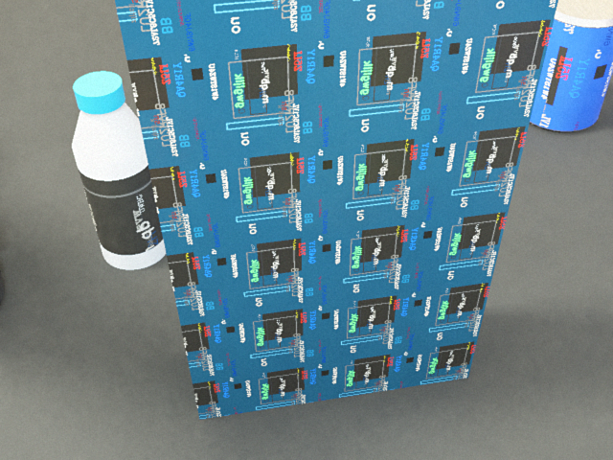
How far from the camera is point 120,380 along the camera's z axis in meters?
0.46

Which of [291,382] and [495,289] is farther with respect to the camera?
[495,289]

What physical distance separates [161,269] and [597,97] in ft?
1.32

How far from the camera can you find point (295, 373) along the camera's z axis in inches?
16.80

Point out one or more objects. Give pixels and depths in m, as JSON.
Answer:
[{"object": "bottle", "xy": [116, 173], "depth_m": 0.476}]

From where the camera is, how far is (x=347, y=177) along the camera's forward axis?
332 millimetres

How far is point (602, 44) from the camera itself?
592 mm

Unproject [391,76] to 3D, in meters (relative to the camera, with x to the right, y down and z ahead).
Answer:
(0.035, -0.063, 0.299)

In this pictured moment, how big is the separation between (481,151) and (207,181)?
127mm

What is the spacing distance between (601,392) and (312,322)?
197mm

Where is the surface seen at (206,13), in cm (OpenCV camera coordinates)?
(-3.7, -8.0, 26.7)

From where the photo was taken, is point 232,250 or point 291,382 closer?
point 232,250

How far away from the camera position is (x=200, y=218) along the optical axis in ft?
1.09

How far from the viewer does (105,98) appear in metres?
0.45

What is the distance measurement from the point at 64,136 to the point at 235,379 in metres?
0.34

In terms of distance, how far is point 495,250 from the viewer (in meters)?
0.38

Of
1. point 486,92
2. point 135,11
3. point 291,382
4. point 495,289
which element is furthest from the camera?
point 495,289

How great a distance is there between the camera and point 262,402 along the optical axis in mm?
441
